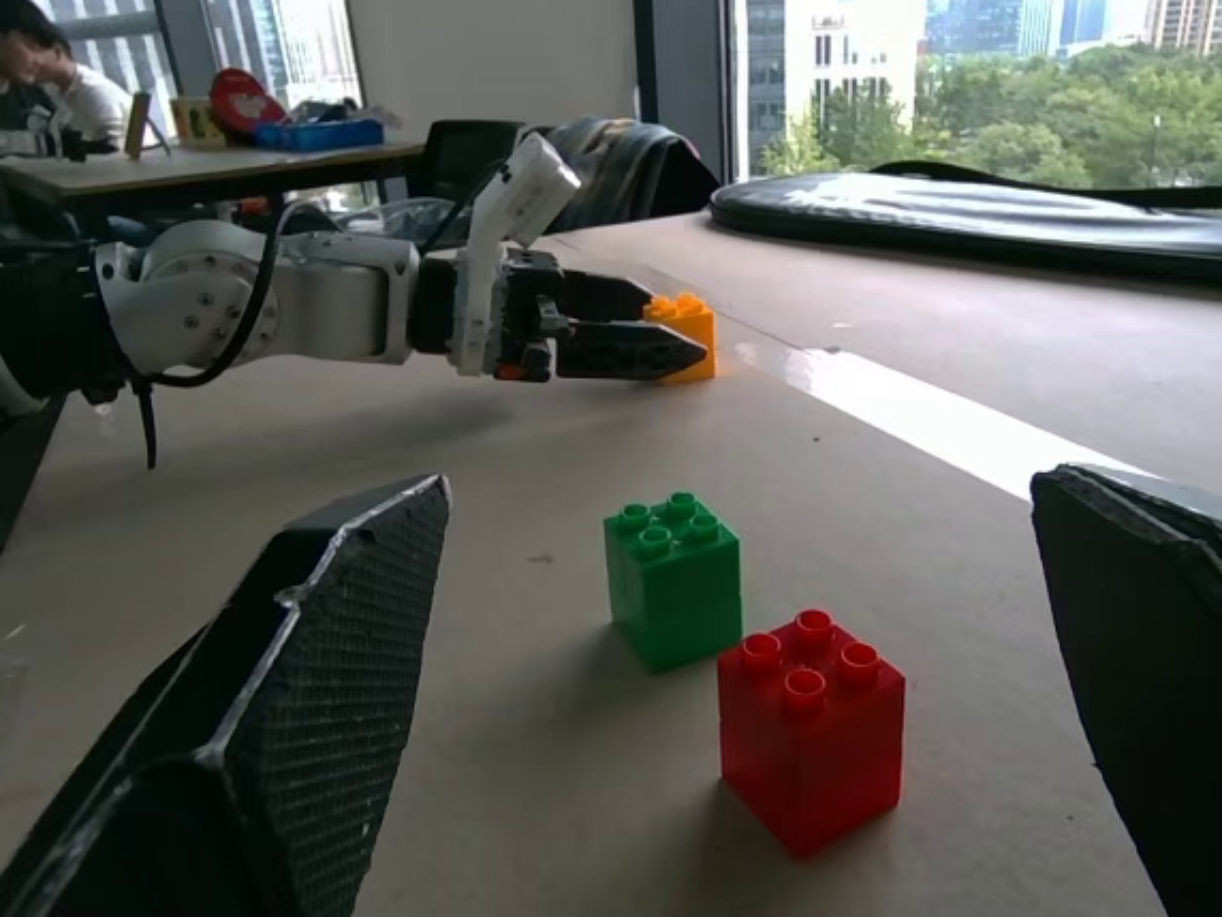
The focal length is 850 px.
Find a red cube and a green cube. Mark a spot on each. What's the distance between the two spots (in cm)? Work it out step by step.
Red cube: pixel (815, 704), depth ≈ 17.5 cm
Green cube: pixel (671, 554), depth ≈ 23.7 cm
Offset in the image plane ≈ 3.5 cm
Depth offset = 23.7 − 17.5 = 6.2 cm
Total distance = √(offset in the image plane² + depth offset²) = √(3.5² + 6.2²) = 7.1 cm
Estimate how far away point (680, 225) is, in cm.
84.4
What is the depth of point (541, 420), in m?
0.408
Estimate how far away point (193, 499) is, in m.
0.352
